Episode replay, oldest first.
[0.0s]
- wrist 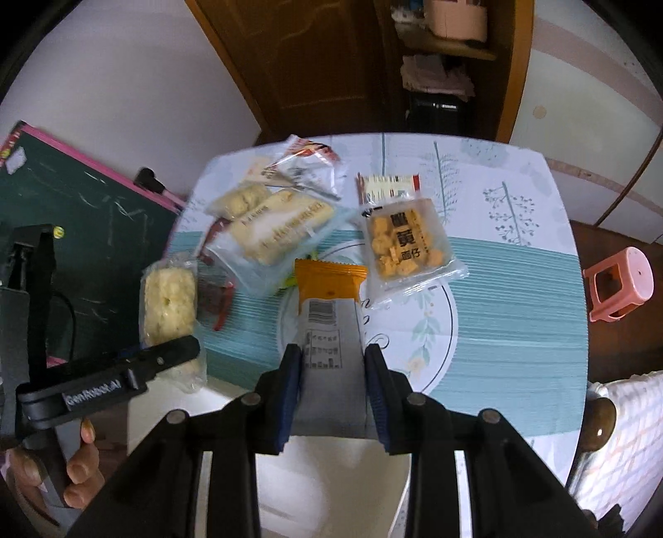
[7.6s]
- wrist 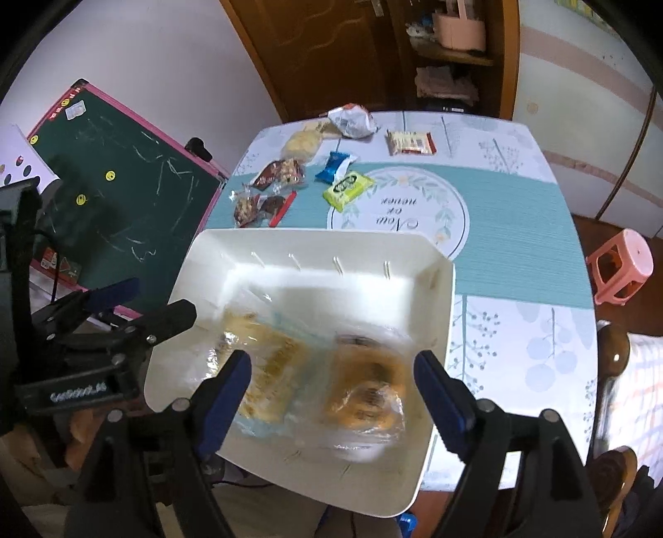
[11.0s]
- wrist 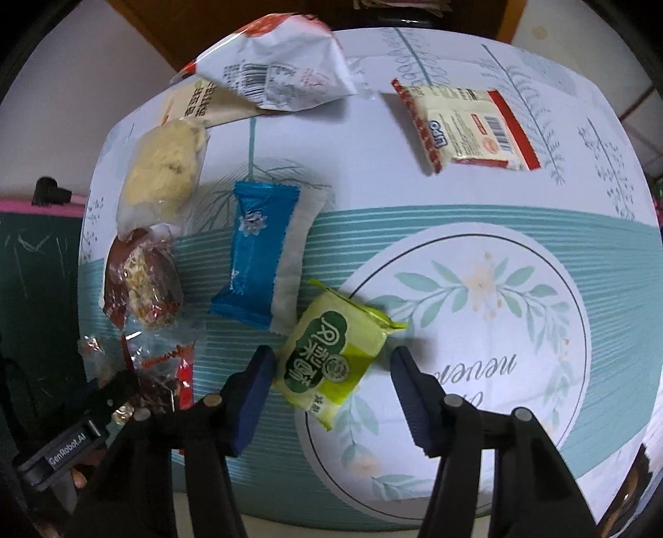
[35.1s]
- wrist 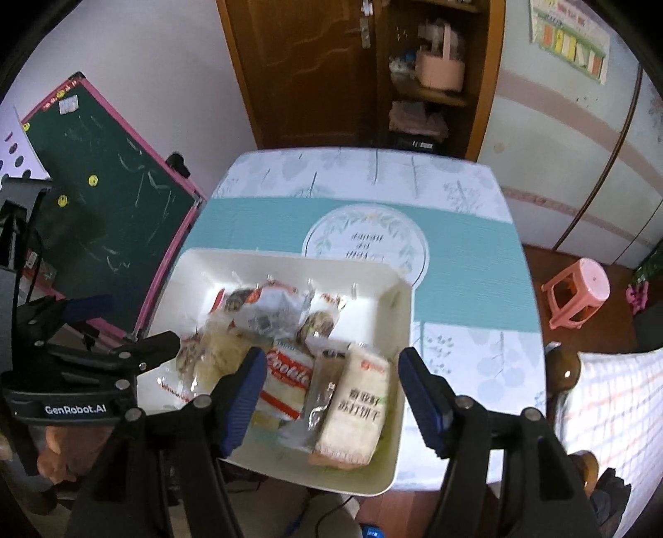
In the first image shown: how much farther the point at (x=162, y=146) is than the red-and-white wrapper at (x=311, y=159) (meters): 0.456
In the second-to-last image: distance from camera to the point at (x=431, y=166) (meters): 0.122
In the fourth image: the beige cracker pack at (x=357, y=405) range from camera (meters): 0.223
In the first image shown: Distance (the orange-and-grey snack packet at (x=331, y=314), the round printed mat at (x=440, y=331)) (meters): 0.156
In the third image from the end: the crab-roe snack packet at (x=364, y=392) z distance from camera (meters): 0.199
